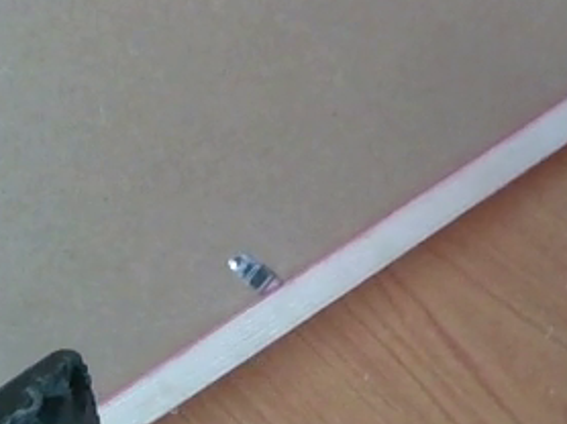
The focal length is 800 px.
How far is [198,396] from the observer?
30.7 centimetres

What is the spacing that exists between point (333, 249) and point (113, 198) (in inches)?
3.22

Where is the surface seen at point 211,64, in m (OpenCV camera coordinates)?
(-0.027, -0.055, 0.293)

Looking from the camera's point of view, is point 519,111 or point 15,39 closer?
point 15,39

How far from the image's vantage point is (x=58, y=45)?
28.3 cm

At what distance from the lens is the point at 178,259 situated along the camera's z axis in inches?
11.42

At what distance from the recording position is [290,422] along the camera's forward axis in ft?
0.983

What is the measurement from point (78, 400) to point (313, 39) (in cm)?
22.5

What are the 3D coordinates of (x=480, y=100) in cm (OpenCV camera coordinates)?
(7.8, -4.4, 31.2)

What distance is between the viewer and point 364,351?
1.000 feet

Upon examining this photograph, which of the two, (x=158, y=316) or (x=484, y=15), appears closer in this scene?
(x=158, y=316)

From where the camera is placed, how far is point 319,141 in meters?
0.300

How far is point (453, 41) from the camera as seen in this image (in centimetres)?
31.1

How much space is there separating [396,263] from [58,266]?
0.412ft

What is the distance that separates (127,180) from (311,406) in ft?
0.346

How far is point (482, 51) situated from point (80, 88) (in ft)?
0.511

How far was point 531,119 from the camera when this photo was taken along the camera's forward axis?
0.314 metres

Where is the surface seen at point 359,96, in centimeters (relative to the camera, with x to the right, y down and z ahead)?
(2.9, -4.4, 30.3)

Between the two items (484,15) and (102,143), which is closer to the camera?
(102,143)

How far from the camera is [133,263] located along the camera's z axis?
28.7cm
